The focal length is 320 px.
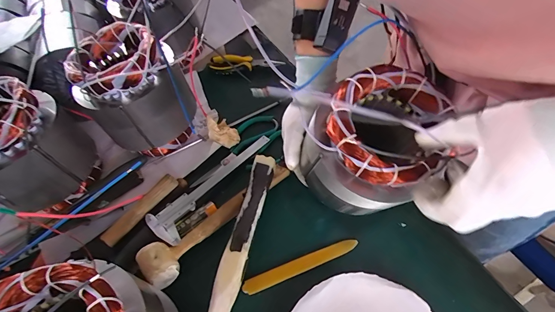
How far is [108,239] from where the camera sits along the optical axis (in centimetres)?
44.9

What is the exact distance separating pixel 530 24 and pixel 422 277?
32.4 centimetres

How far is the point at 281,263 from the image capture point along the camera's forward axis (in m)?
0.435

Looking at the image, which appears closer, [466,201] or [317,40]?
[466,201]

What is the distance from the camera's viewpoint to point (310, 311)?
15.26 inches

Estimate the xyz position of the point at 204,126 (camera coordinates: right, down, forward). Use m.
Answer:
(-0.136, -0.055, 0.587)

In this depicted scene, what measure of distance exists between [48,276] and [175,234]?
178 mm

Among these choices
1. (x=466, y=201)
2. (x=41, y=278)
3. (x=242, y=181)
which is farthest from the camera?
(x=242, y=181)

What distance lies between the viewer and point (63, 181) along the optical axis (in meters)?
0.477

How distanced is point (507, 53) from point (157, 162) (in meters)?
0.498

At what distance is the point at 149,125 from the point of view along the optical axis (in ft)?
1.575

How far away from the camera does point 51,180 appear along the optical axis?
45.8 cm

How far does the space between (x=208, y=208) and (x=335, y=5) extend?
1.062 ft

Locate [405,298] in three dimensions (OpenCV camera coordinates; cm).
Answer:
(15.5, 17.2, 38.1)

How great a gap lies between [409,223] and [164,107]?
1.309 ft

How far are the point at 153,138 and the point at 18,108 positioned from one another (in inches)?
6.61

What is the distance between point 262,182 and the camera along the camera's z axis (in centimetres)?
45.2

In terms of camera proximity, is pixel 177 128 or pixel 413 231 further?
pixel 177 128

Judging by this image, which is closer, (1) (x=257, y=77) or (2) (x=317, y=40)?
(2) (x=317, y=40)

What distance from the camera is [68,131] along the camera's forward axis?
47.5 centimetres

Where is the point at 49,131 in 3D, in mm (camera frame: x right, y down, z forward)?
(-319, -34, 443)

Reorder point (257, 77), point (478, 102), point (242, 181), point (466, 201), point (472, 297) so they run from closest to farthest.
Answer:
point (466, 201)
point (478, 102)
point (472, 297)
point (242, 181)
point (257, 77)

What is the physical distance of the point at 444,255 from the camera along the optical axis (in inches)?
16.84
